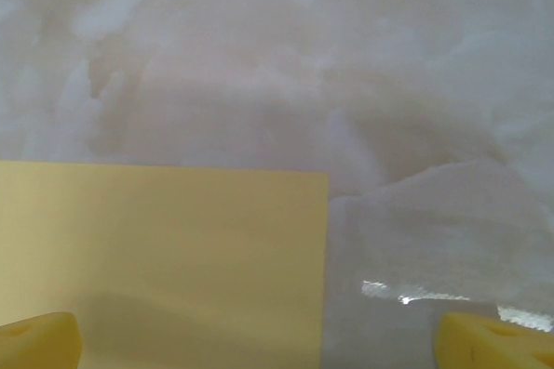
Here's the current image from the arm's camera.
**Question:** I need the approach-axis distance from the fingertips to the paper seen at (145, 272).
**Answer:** around 1.8 cm

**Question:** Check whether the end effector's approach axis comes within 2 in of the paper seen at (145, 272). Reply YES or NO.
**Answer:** YES

